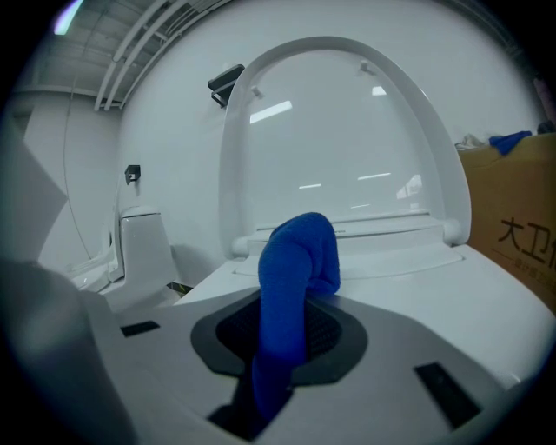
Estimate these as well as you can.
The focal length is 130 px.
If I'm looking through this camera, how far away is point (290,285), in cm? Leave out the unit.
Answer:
8.0
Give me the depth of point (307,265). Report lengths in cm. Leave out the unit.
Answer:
8.6
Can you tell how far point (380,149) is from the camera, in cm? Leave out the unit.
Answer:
16.6
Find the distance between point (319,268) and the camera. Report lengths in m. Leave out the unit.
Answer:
0.095
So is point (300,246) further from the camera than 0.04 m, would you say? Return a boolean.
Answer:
True
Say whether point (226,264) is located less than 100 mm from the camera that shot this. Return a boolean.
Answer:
False
